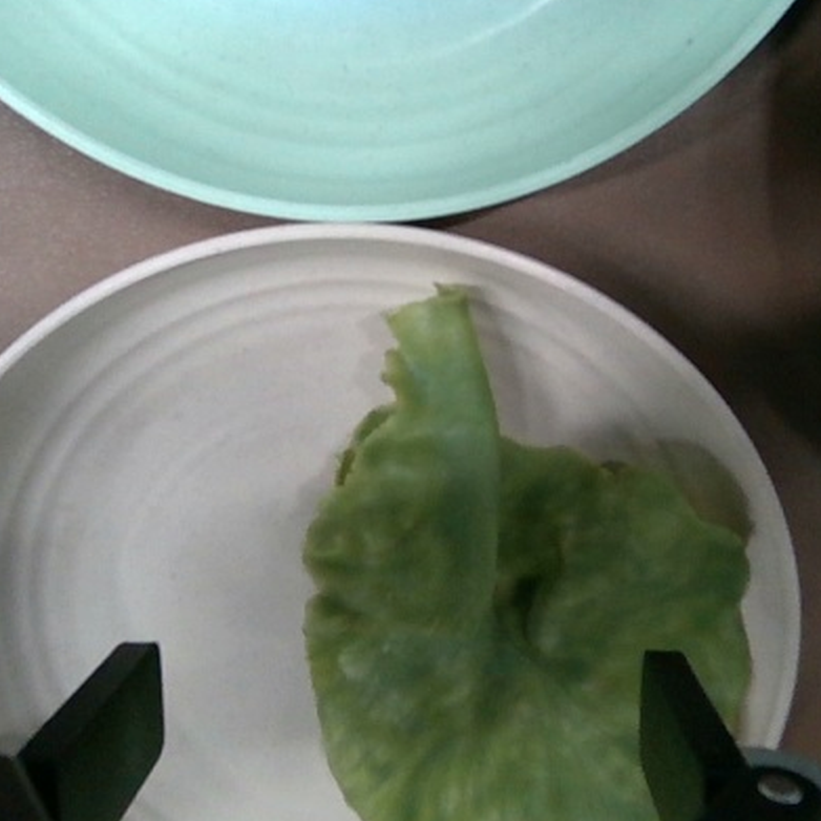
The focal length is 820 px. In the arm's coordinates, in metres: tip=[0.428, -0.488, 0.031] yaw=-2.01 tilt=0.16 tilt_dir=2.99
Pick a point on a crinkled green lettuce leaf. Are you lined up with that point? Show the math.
Crinkled green lettuce leaf: at (511, 626)
Where the gripper would land: (403, 632)
Error right in the image ~ 0.025 m
Error up in the image ~ -0.003 m
Image right, in the arm's axes = (cos(yaw), sin(yaw)) = (cos(-2.01), sin(-2.01)) = (-0.425, -0.905)
Image up, in the arm's axes = (-sin(yaw), cos(yaw)) = (0.905, -0.425)
Move = error right * image right + error up * image up = 0.025 * (-0.425, -0.905) + (-0.003) * (0.905, -0.425) = (-0.013, -0.021) m
Goal = tip + move = (0.428, -0.488) + (-0.013, -0.021) = (0.415, -0.509) m
Distance to move = sqrt((-0.013)**2 + (-0.021)**2) = 0.025 m
Lined up (within 0.02 m)? 0.025 >= 0.02, so no
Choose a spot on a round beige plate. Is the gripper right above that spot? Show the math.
Round beige plate: at (114, 458)
Where the gripper would land: (403, 632)
Error right in the image ~ -0.064 m
Error up in the image ~ 0.040 m
Image right, in the arm's axes = (cos(yaw), sin(yaw)) = (cos(-2.01), sin(-2.01)) = (-0.425, -0.905)
Image up, in the arm's axes = (-sin(yaw), cos(yaw)) = (0.905, -0.425)
Move = error right * image right + error up * image up = -0.064 * (-0.425, -0.905) + 0.040 * (0.905, -0.425) = (0.063, 0.041) m
Goal = tip + move = (0.428, -0.488) + (0.063, 0.041) = (0.491, -0.447) m
Distance to move = sqrt(0.063**2 + 0.041**2) = 0.075 m
Lined up (within 0.02 m)? 0.075 >= 0.02, so no
